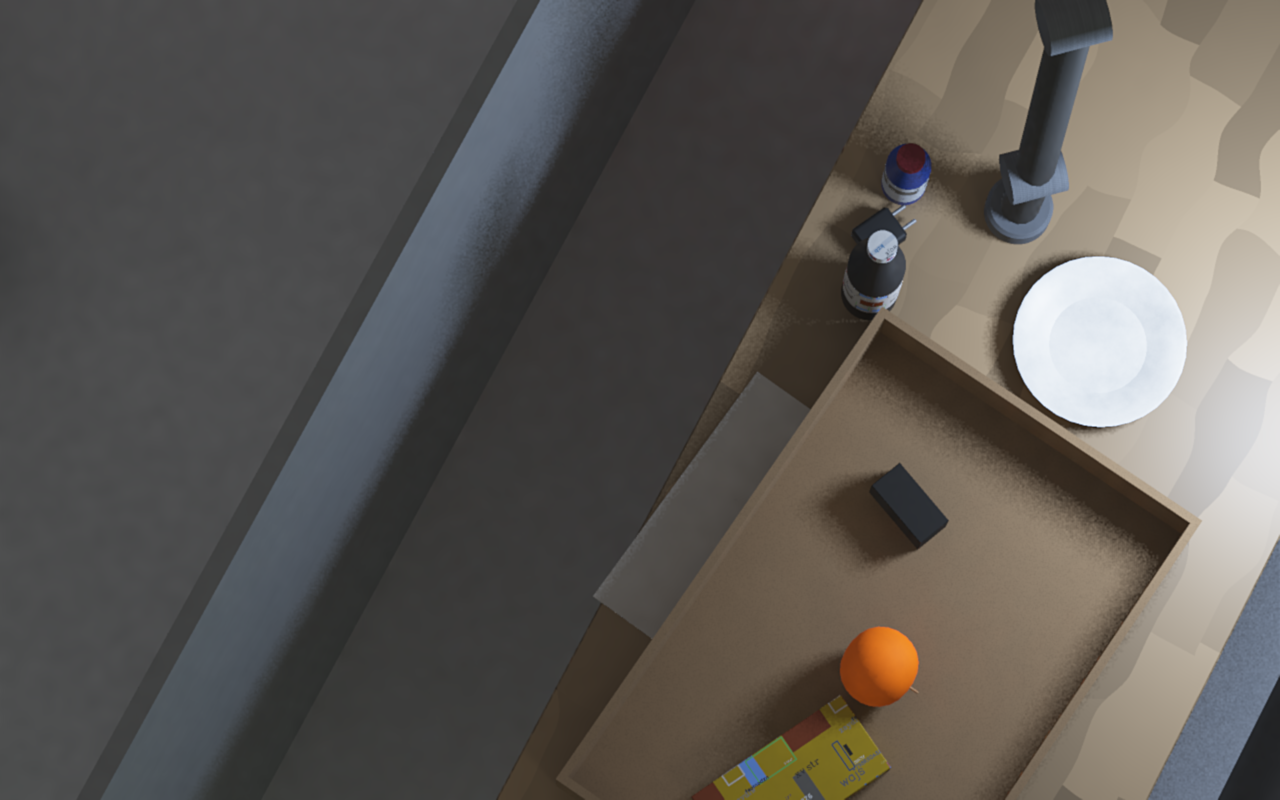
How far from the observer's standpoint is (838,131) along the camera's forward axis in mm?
5326

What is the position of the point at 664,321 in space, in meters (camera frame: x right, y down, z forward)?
(0.030, -0.097, 5.280)

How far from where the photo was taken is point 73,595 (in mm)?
5211

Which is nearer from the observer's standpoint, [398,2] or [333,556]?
[333,556]

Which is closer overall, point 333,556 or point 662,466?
point 333,556

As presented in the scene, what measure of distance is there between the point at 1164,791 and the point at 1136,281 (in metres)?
0.87

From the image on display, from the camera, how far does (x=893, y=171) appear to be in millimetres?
4492

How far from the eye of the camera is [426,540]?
5227 mm

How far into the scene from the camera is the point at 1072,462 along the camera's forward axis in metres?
4.53

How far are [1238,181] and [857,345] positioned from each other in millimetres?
464

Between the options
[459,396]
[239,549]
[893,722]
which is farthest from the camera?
[459,396]

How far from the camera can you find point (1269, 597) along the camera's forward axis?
205.61 inches

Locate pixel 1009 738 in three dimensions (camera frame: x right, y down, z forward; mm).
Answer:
(385, 353, 4473)

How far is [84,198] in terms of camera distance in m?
5.30

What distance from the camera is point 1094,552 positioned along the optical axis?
451.0cm

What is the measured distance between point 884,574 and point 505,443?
86.7 centimetres

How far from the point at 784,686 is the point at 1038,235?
1.810ft
